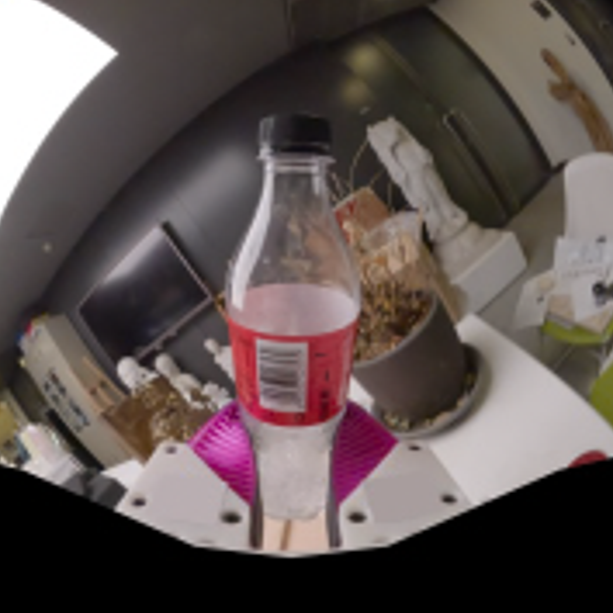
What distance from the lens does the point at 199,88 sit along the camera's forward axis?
187.7cm

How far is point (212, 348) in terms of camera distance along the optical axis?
2.50 m

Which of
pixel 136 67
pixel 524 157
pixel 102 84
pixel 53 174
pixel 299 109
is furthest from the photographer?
pixel 524 157

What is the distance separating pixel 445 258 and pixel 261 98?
211.3 centimetres

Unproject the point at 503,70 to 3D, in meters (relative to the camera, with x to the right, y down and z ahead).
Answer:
(2.445, -2.712, 2.079)

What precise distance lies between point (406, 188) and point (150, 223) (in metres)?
2.31

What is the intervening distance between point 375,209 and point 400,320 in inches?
72.24

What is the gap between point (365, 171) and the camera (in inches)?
97.44

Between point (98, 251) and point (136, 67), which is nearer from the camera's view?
point (136, 67)

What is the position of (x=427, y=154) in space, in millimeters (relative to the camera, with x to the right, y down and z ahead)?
(918, -1108, 1911)

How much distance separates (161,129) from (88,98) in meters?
1.06

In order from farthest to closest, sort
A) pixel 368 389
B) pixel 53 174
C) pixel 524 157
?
pixel 524 157, pixel 53 174, pixel 368 389

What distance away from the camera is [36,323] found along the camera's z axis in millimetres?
2492

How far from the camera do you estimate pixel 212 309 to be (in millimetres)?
2717

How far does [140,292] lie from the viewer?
8.638 ft

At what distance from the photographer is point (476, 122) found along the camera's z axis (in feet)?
7.97

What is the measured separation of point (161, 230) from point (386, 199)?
6.827 ft

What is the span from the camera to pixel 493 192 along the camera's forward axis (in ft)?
8.62

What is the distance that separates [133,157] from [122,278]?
119.3cm

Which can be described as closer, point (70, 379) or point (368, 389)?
point (368, 389)

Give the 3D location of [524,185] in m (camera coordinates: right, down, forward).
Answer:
(2.562, -1.325, 2.587)

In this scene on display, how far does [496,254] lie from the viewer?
1.83 meters

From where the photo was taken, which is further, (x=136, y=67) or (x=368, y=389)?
(x=136, y=67)
